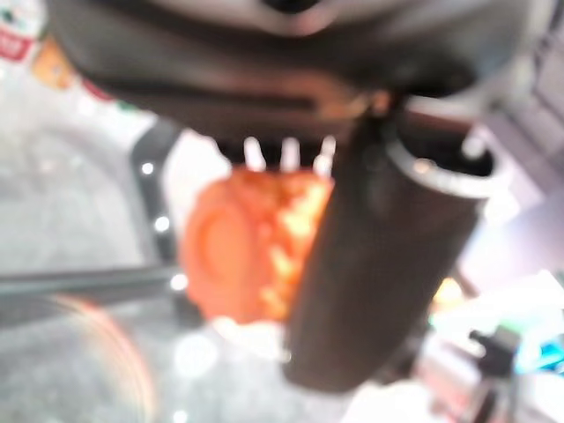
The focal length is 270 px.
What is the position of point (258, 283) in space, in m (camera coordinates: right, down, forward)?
(-0.015, 0.026, 0.112)

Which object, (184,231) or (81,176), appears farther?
(81,176)

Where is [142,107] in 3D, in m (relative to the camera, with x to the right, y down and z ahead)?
(-0.035, -0.026, 0.060)

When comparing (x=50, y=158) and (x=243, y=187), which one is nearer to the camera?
(x=243, y=187)

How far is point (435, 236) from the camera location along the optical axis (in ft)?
0.156

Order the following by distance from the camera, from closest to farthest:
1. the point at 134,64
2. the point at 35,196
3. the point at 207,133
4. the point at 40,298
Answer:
the point at 134,64 < the point at 207,133 < the point at 40,298 < the point at 35,196

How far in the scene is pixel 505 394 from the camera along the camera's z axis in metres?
0.250

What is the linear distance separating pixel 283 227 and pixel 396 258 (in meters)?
0.061

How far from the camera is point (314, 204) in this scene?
118 mm

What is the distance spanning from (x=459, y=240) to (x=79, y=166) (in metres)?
0.932

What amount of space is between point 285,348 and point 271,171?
7.7 cm

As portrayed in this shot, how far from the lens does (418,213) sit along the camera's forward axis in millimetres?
46

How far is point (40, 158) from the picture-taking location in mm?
658

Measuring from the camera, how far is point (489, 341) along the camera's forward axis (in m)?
0.277

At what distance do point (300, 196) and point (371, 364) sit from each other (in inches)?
2.77

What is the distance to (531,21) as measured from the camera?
0.128ft

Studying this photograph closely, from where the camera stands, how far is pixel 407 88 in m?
0.047

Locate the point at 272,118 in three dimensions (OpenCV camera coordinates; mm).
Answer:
(-5, -24, 61)

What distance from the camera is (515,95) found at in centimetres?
5.9

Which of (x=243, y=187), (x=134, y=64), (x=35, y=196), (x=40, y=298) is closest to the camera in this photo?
(x=134, y=64)

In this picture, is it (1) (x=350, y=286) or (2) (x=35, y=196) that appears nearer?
(1) (x=350, y=286)

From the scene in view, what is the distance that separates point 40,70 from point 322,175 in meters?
0.521
